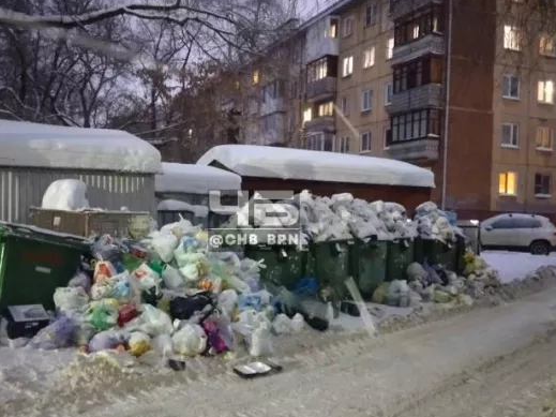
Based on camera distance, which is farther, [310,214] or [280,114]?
[280,114]

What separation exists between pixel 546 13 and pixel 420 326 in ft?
14.6

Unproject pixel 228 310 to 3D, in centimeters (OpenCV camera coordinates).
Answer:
(-59, 121, 728)

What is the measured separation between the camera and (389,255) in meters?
10.4

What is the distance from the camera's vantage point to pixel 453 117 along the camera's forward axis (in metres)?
28.3

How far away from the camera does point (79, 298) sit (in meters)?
6.67

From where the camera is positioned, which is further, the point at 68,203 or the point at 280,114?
the point at 280,114

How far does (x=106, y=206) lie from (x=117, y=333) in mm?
4598

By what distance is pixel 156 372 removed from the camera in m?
5.83

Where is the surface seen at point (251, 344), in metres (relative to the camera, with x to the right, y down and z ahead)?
(-0.30, 1.49, 6.74)

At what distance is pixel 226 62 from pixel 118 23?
16.7ft

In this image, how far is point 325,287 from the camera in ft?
29.4

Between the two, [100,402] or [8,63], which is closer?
[100,402]

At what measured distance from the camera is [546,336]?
8330mm

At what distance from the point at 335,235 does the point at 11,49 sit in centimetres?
1551

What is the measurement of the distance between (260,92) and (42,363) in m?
17.6

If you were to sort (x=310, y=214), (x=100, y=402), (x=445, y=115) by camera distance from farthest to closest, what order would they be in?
(x=445, y=115) → (x=310, y=214) → (x=100, y=402)

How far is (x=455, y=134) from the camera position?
2851cm

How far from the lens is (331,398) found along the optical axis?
17.8 ft

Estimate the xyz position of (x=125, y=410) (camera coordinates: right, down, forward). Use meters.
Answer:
(-1.22, 1.62, 4.89)

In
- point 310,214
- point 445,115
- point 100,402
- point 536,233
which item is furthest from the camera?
point 445,115

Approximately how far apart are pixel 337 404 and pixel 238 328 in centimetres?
206

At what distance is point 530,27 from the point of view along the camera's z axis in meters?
8.68
